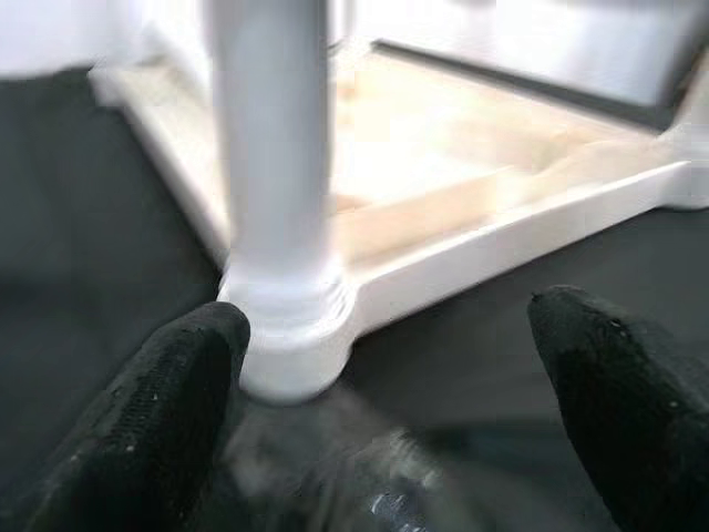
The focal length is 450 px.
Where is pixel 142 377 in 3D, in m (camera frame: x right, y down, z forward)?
(-0.032, 0.016, 0.066)

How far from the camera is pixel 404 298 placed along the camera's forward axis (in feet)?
0.664

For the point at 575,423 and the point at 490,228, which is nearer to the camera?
the point at 575,423

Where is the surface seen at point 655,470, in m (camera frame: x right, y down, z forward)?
(0.042, 0.029, 0.063)

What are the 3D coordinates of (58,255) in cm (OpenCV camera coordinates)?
(-17.2, -0.7, 25.6)

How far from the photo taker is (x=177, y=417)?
66 millimetres

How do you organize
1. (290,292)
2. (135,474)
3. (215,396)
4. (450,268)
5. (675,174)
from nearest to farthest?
1. (135,474)
2. (215,396)
3. (290,292)
4. (450,268)
5. (675,174)

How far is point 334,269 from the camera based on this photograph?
168mm

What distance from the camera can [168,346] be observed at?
0.238 feet

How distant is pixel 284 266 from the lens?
0.512 ft

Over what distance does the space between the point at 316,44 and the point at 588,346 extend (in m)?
0.101

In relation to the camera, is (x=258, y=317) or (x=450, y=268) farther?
(x=450, y=268)

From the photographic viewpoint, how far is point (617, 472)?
71 millimetres

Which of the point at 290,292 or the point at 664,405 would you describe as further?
the point at 290,292

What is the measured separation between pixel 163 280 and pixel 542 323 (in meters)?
0.203

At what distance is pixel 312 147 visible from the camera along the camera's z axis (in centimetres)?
13.8

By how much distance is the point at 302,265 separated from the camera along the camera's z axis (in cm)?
15.8

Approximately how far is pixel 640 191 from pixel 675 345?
27.2cm

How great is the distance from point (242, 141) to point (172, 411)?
0.091 metres

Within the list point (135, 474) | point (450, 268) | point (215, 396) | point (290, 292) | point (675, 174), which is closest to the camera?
point (135, 474)

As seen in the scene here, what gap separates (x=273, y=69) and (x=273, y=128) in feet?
0.053

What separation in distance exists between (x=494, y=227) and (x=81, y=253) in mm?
228

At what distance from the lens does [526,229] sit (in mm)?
231
